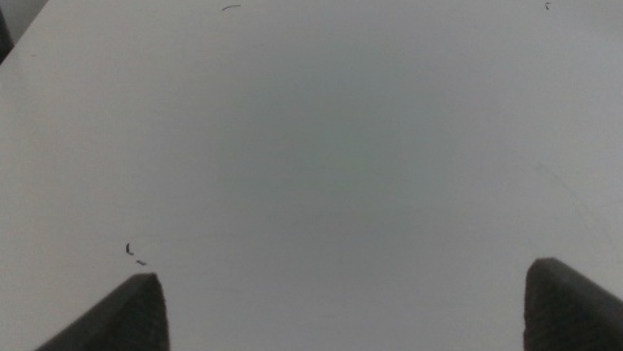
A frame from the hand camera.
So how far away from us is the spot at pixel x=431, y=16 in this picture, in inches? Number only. 17.8
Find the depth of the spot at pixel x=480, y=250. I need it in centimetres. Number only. 27.7
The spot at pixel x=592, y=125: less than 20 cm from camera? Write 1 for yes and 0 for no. 0
